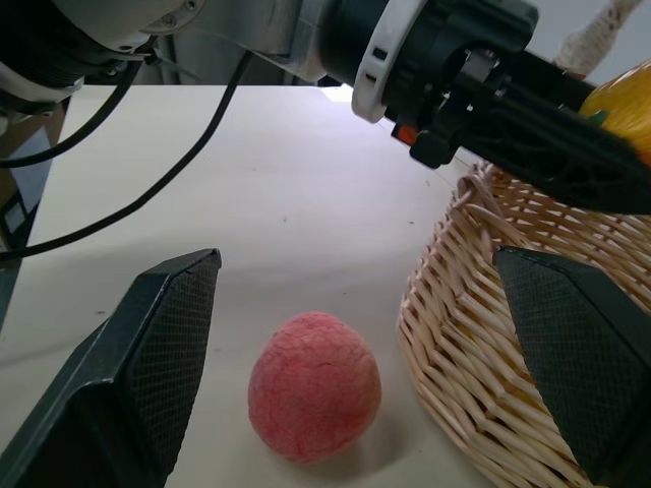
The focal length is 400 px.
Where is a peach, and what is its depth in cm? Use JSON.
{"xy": [313, 386], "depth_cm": 16.1}
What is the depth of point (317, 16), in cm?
14.3
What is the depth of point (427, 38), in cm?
13.1
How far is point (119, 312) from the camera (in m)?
0.065
